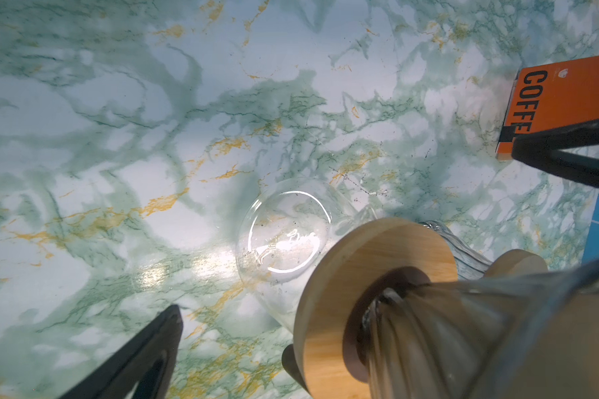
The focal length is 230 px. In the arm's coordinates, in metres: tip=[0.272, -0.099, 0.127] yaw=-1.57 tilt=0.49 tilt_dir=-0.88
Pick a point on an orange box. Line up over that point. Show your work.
Orange box: at (555, 93)
Going straight down, the gripper lands at: (237, 226)
Gap right in the image ≈ 0.386 m
Gap up in the image ≈ 0.128 m
Image right, in the arm's axes = (cos(yaw), sin(yaw)) = (cos(-1.57), sin(-1.57)) = (0.001, -1.000)
Image up, in the arm's axes = (-sin(yaw), cos(yaw)) = (1.000, 0.001)
Move = gap right · image right + gap up · image up = 0.386 · (0.001, -1.000) + 0.128 · (1.000, 0.001) = (0.128, -0.386) m
New position = tip + move = (0.272, -0.099) + (0.128, -0.386) = (0.400, -0.485) m
Distance to move = √(0.128² + (-0.386)²) = 0.407 m
Lined up to begin with (within 0.02 m)? 0.407 ≥ 0.02, so no
